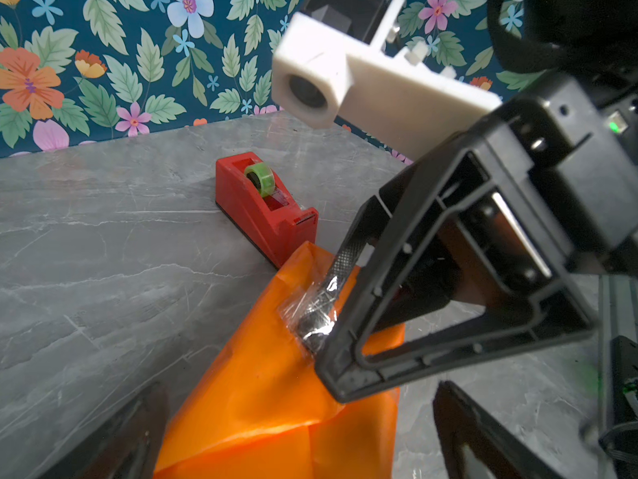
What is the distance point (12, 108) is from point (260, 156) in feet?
1.15

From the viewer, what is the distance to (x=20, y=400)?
18.9cm

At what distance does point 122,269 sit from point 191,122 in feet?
1.24

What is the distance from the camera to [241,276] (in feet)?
1.02

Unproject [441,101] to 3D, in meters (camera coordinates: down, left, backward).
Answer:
(-0.051, -0.048, -0.110)

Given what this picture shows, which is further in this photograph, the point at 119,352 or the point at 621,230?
the point at 119,352

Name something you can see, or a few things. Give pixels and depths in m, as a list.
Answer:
- paper [267,396]: 0.112 m
- red tape dispenser [262,206]: 0.320 m

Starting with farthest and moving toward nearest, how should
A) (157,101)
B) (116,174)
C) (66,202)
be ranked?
(157,101)
(116,174)
(66,202)

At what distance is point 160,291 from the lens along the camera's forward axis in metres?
0.28

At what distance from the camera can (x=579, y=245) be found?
0.289 feet

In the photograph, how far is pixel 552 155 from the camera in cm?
8.6

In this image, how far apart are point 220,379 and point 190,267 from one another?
22.1cm

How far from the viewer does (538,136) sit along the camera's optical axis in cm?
8.6

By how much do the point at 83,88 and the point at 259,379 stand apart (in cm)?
51.9

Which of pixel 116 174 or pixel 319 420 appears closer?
pixel 319 420

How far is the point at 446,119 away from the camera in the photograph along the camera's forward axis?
0.379 ft

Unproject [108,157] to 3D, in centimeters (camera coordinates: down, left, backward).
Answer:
(-11.8, 32.2, -40.2)

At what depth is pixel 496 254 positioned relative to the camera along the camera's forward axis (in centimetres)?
9.1
